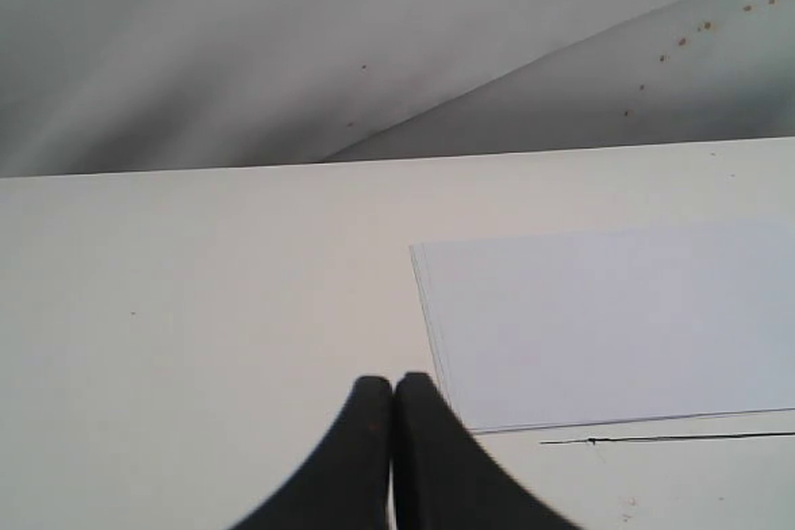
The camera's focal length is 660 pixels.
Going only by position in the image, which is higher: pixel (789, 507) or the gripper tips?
the gripper tips
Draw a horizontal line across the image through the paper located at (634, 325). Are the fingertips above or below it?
below
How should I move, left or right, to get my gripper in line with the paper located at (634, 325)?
right
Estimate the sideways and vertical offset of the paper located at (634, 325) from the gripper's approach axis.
right: 16.3 cm, down: 11.7 cm
